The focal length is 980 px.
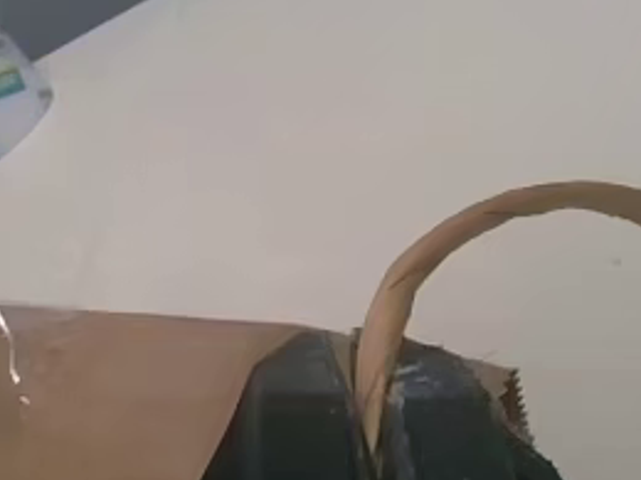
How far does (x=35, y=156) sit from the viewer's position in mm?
543

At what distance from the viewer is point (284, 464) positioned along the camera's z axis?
0.230 ft

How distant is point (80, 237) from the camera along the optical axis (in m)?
0.435

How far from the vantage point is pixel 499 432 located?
0.073 m

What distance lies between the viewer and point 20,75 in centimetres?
57.1
